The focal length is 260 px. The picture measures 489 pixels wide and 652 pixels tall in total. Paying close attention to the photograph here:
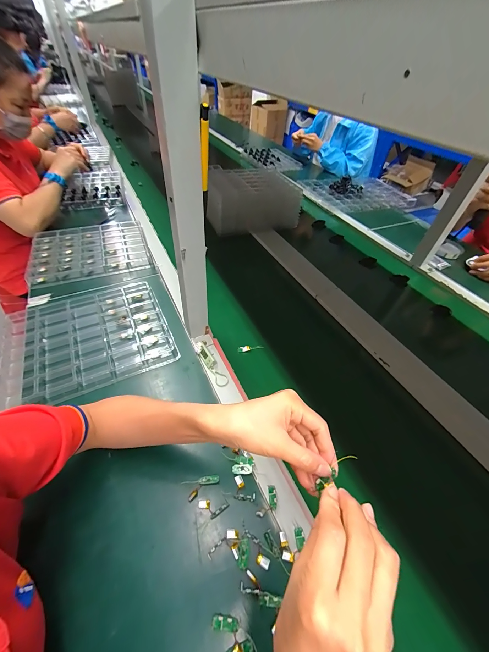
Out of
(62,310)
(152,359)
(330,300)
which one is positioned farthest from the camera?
(330,300)

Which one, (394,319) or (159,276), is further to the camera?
(394,319)

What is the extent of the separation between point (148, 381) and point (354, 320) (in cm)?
49.3

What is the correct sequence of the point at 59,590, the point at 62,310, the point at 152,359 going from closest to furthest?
the point at 59,590, the point at 152,359, the point at 62,310

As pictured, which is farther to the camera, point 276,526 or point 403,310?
point 403,310

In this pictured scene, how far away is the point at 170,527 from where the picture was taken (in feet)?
1.09

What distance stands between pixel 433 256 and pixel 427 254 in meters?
0.03

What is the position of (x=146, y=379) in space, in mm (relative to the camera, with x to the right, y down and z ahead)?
(-181, 98, 474)

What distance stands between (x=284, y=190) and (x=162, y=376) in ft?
2.25

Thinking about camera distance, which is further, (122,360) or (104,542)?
(122,360)

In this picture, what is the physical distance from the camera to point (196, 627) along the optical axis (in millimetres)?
279

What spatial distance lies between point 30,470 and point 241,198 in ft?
2.55

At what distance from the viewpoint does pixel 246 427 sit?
0.807ft

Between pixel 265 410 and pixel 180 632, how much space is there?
26.3cm

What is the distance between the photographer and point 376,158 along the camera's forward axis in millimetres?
2176

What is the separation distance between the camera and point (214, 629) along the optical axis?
0.28 meters

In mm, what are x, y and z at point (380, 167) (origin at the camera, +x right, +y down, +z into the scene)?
(1202, -1403, 2281)

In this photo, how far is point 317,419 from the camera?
25.5 centimetres

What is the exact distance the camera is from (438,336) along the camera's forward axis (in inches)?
40.05

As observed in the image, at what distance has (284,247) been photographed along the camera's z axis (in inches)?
31.48

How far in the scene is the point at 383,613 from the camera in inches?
6.17

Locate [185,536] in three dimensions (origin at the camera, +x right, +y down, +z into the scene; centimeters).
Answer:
(-7.6, 26.9, 32.9)
